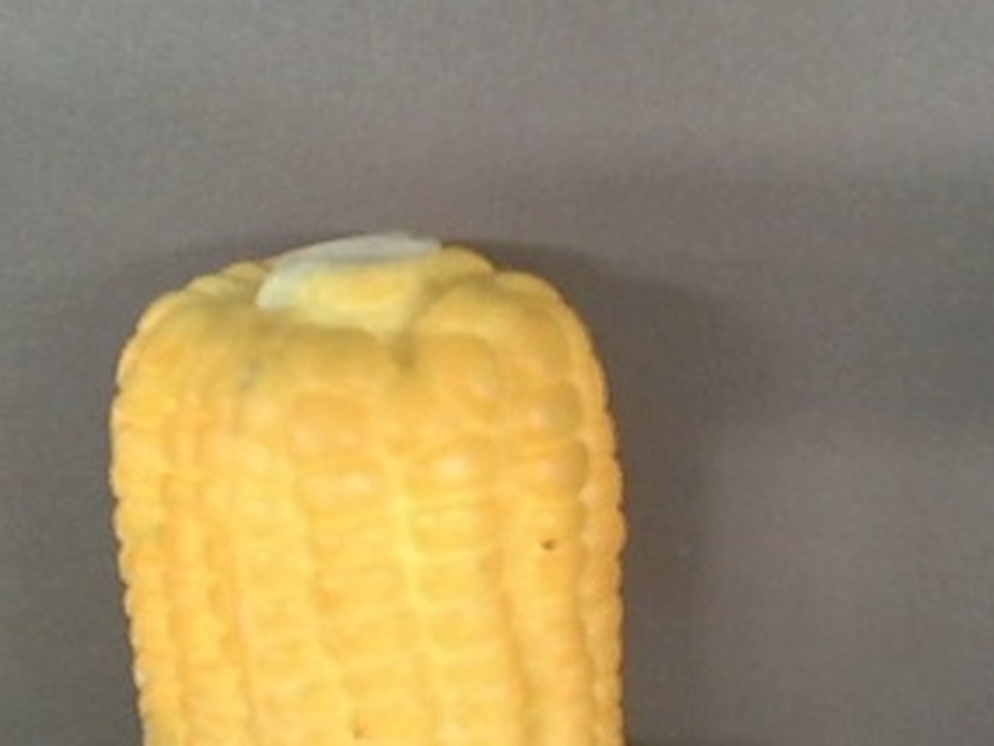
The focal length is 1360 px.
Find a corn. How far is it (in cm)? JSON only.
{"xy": [365, 443], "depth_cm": 11.8}
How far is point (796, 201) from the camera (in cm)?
15.5
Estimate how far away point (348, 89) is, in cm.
15.3
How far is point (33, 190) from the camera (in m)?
0.157
